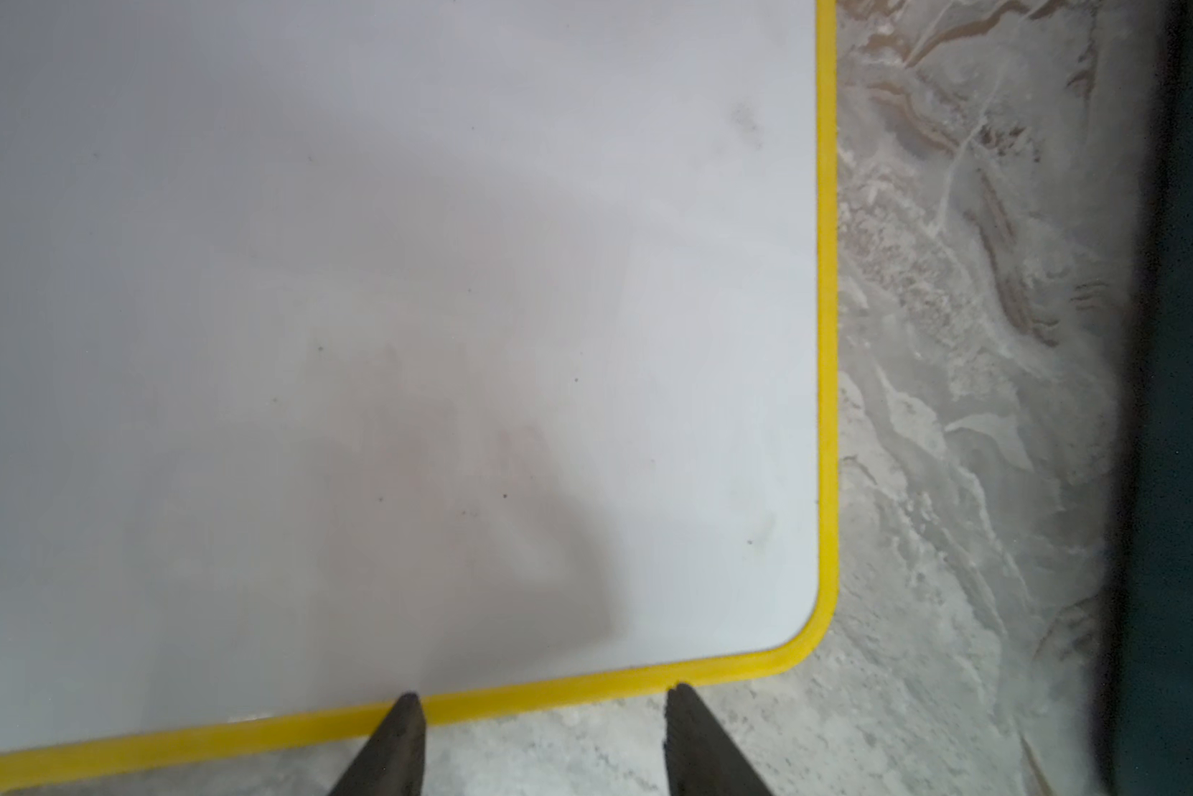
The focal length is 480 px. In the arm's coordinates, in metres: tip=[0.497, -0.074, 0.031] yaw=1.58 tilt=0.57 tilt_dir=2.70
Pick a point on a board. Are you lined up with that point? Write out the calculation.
Board: at (354, 296)
Spot straight below the gripper: (531, 680)
Gap right in the image ≈ -0.037 m
Gap up in the image ≈ 0.076 m
Image right, in the arm's axes = (cos(yaw), sin(yaw)) = (cos(1.58), sin(1.58)) = (-0.009, 1.000)
Image up, in the arm's axes = (-sin(yaw), cos(yaw)) = (-1.000, -0.009)
Move = gap right × image right + gap up × image up = -0.037 × (-0.009, 1.000) + 0.076 × (-1.000, -0.009) = (-0.076, -0.038) m
New position = tip + move = (0.497, -0.074) + (-0.076, -0.038) = (0.421, -0.112) m
Distance to move = √((-0.076)² + (-0.038)²) = 0.085 m
Lined up (within 0.02 m)? 0.085 ≥ 0.02, so no
